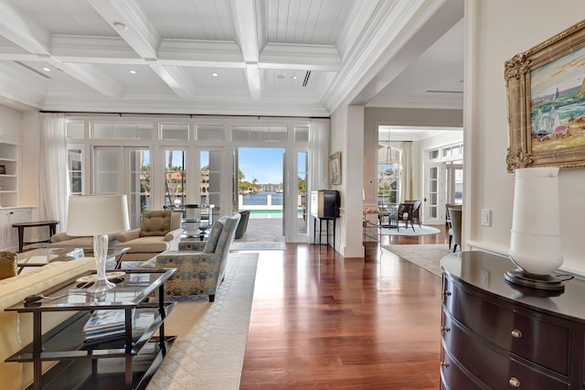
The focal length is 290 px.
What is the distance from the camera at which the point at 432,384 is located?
2.01 meters

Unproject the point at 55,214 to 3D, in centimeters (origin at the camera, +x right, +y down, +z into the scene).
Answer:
(-517, 43, 636)

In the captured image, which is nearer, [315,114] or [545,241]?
[545,241]

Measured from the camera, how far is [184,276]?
3.37 metres

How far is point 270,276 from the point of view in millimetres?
4375

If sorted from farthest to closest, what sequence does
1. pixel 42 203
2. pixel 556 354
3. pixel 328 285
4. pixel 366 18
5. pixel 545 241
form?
1. pixel 42 203
2. pixel 328 285
3. pixel 366 18
4. pixel 545 241
5. pixel 556 354

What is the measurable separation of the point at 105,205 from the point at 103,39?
3.44m

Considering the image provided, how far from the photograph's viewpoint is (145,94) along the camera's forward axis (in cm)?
641

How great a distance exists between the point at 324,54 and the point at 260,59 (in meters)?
0.97

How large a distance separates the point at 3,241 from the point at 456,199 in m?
13.0

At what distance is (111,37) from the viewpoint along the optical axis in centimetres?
418

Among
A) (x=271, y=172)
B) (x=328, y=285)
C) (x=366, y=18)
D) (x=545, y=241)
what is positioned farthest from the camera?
(x=271, y=172)

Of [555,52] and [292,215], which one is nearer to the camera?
[555,52]

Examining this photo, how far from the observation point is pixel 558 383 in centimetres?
90

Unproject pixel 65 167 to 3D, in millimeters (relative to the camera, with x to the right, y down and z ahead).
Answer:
(-5038, -618, 6469)

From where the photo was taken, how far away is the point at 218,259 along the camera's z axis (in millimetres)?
3396

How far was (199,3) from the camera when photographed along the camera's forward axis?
3.40m

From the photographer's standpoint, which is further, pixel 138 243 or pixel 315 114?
pixel 315 114

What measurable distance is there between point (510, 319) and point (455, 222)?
4.88m

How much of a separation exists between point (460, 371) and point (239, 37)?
3967 mm

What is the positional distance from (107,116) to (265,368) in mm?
6669

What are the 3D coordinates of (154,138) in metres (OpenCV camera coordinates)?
(-3.19, -1.30, 6.75)

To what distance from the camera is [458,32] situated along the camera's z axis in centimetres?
355
